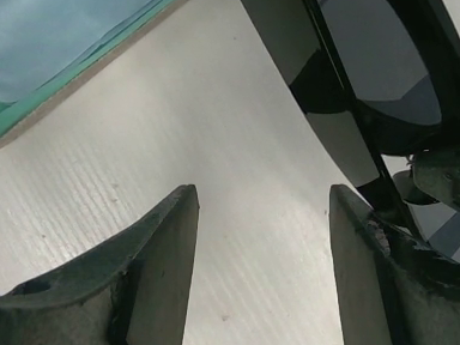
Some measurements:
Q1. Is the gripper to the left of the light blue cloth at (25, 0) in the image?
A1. No.

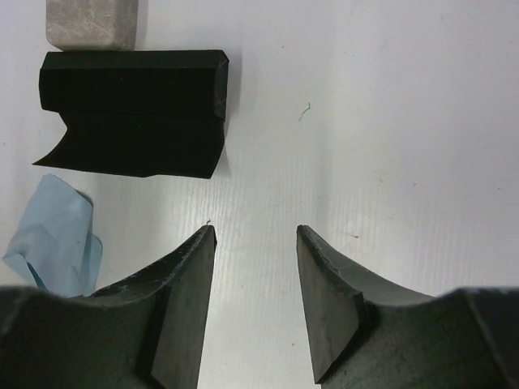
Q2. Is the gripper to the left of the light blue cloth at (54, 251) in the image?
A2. No.

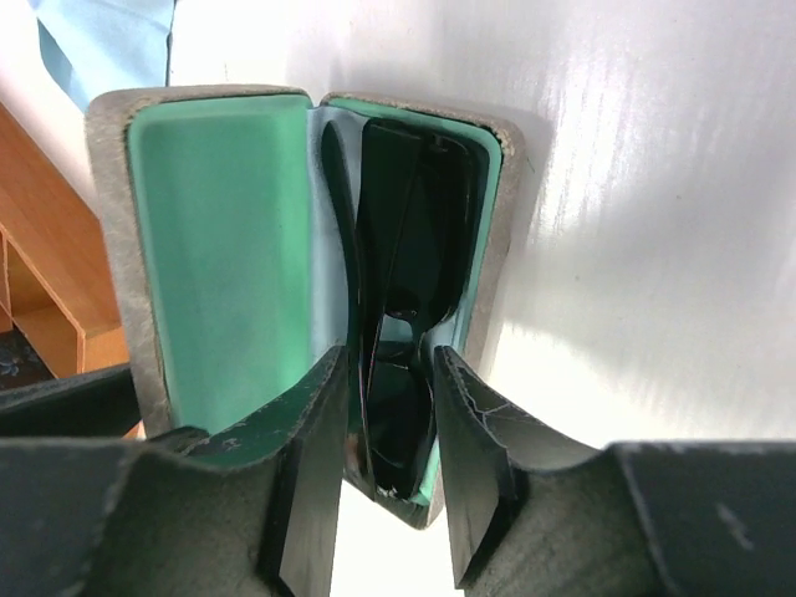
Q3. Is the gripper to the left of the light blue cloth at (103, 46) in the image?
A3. No.

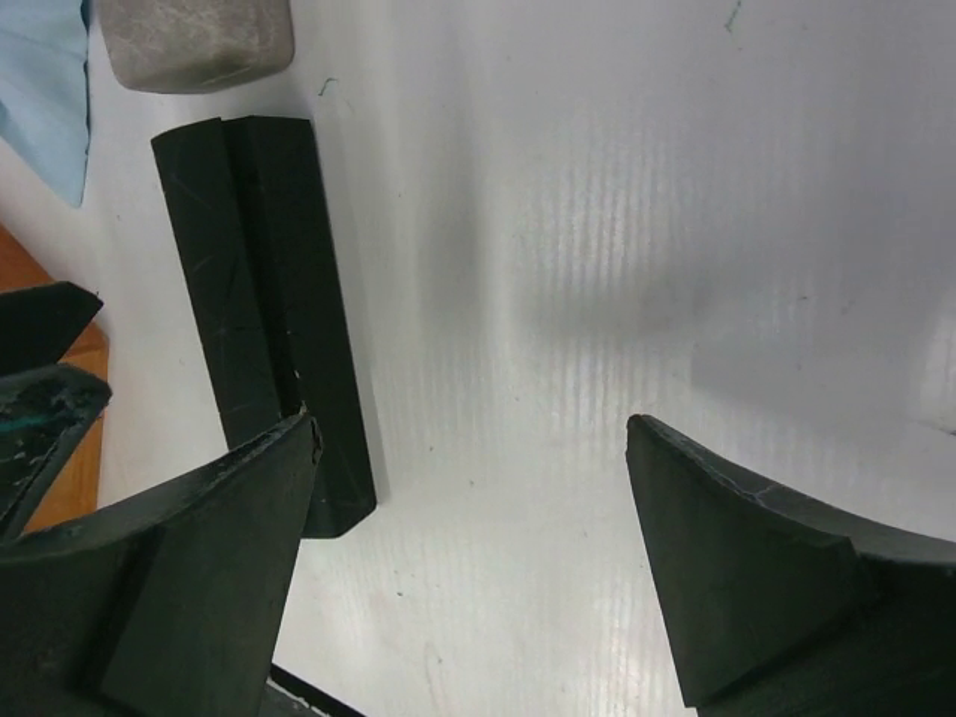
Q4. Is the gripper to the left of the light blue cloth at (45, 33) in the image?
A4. No.

